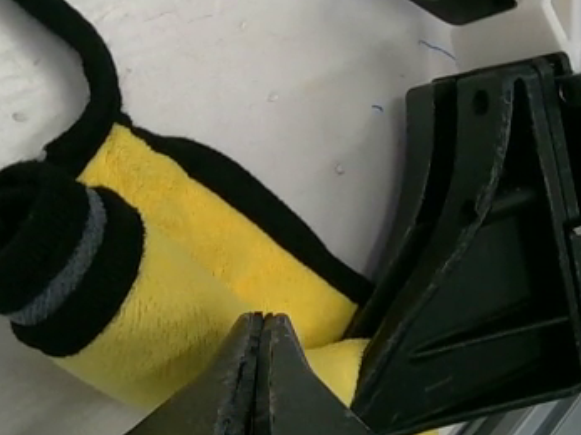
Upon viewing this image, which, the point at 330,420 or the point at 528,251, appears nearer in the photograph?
the point at 330,420

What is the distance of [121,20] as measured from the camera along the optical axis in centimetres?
18.8

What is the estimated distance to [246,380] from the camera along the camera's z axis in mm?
103

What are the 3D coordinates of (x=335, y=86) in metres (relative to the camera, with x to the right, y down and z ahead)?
(0.016, -0.047, 0.232)

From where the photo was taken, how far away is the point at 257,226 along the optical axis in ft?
0.665

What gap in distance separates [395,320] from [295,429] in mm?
114

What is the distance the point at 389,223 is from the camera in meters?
0.243

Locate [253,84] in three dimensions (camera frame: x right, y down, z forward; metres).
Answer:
(-0.012, -0.043, 0.213)

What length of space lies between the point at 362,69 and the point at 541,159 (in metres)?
0.082

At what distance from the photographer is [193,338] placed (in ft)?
0.493

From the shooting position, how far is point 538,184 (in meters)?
0.187

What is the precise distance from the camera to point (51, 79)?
176mm

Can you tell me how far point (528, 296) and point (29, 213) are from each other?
5.80 inches

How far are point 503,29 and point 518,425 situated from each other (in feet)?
0.546

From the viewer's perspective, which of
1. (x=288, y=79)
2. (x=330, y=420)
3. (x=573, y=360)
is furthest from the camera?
(x=288, y=79)

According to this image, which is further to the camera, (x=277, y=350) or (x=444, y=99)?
(x=444, y=99)

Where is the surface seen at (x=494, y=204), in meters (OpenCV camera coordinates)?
(0.059, -0.004, 0.187)

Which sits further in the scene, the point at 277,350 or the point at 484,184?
the point at 484,184

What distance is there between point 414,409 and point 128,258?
4.09 inches

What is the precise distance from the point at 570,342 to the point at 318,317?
0.077 m

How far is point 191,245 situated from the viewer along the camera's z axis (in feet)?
0.605

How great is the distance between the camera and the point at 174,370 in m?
0.149

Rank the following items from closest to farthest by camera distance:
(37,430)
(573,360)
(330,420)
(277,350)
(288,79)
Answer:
(330,420) → (277,350) → (37,430) → (573,360) → (288,79)
